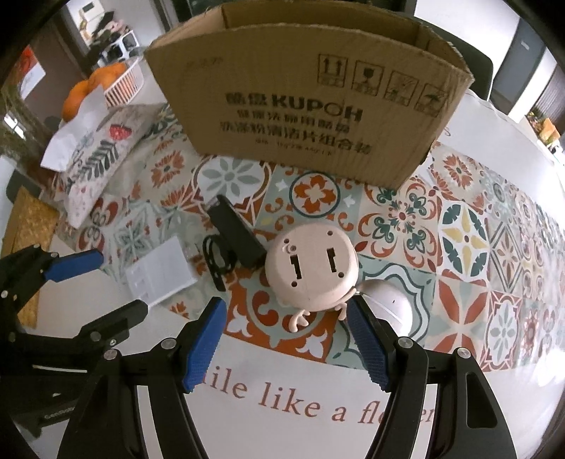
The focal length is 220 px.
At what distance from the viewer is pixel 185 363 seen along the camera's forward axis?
0.214 ft

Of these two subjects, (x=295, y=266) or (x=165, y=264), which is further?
(x=165, y=264)

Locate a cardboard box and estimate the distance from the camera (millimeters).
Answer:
(311, 95), 122 millimeters

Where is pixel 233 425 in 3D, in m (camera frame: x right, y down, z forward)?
(-0.048, 0.171, 0.146)

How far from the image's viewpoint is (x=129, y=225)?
0.21m

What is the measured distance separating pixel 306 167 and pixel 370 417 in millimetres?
253

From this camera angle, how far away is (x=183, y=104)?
14.9 centimetres

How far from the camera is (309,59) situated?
93 millimetres

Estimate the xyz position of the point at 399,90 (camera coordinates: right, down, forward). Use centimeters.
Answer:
(6.9, -9.2, 9.4)

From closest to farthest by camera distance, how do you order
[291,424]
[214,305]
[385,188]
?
[214,305] → [291,424] → [385,188]

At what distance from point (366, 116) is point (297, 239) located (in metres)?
0.10

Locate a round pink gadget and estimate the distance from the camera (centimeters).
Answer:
(313, 270), 15.0 centimeters

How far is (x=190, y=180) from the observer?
0.726ft

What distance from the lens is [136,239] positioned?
0.679 feet

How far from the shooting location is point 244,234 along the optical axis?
6.69 inches

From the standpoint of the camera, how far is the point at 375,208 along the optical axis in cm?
20.0

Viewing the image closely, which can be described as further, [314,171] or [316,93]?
[314,171]

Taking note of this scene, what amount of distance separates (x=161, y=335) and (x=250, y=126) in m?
0.21

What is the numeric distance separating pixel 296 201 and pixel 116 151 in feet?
0.87
